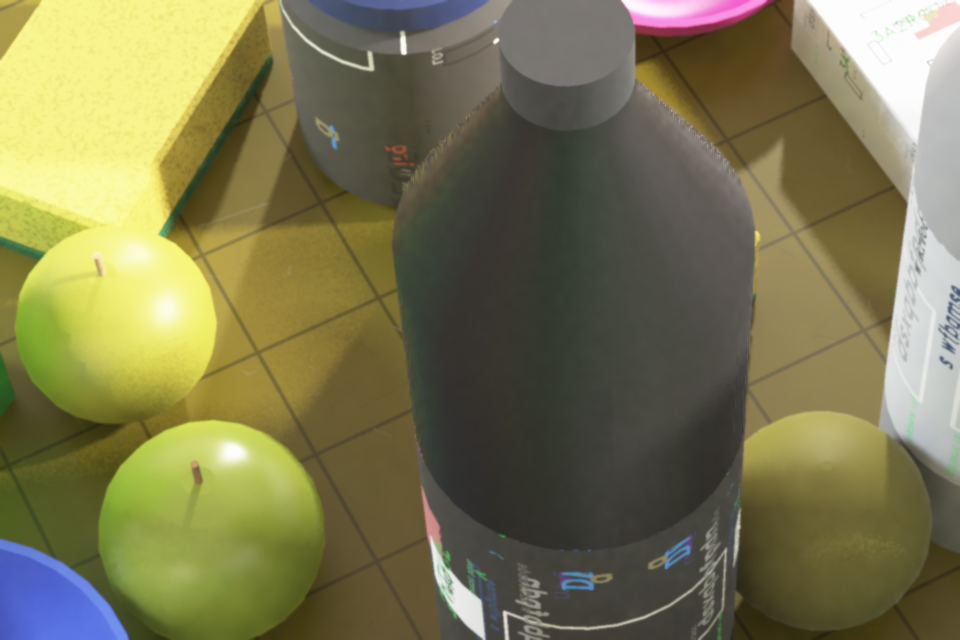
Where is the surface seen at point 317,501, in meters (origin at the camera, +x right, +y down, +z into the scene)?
(-0.050, 0.056, 0.882)

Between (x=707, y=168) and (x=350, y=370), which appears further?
(x=350, y=370)

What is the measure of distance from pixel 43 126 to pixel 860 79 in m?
0.276

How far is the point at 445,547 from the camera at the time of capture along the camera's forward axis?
2.553 feet

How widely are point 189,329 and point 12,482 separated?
0.081 meters

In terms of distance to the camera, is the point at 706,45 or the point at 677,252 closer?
the point at 677,252

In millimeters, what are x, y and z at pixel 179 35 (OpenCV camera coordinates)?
(-103, -97, 988)

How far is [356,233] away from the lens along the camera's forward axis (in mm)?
985

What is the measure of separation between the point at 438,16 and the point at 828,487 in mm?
194

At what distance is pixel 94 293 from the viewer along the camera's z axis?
0.905 metres

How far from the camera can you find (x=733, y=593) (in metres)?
0.829

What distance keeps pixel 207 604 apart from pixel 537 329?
0.751ft

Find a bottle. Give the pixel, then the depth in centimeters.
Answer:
(577, 347), 66.7 centimeters

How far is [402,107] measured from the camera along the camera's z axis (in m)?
0.936

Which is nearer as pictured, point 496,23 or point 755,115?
point 496,23

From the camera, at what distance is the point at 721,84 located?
39.88 inches

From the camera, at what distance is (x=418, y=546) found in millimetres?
917

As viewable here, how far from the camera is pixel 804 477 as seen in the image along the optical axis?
0.849 m
